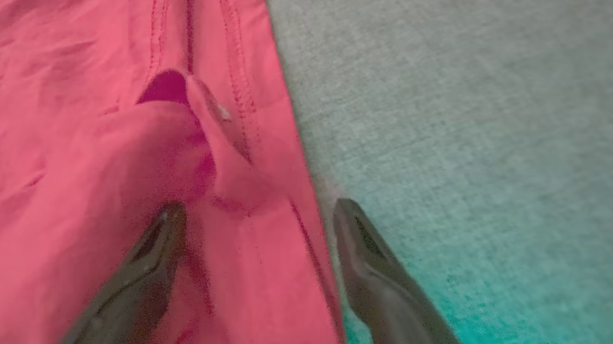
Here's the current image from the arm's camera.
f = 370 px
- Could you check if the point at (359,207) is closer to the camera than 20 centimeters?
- Yes.
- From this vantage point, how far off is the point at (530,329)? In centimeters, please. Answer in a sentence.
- From the lens, the point at (530,329) is about 8.3 centimeters away.
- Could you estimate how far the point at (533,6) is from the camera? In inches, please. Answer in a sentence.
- Looking through the camera, the point at (533,6) is about 4.5 inches away.
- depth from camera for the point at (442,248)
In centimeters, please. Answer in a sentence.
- Relative to the camera, the point at (442,248) sits at a depth of 9.2 centimeters.
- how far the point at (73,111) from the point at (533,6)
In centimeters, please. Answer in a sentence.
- A straight line from the point at (73,111) to the point at (533,6) would be 15.2 centimeters long.
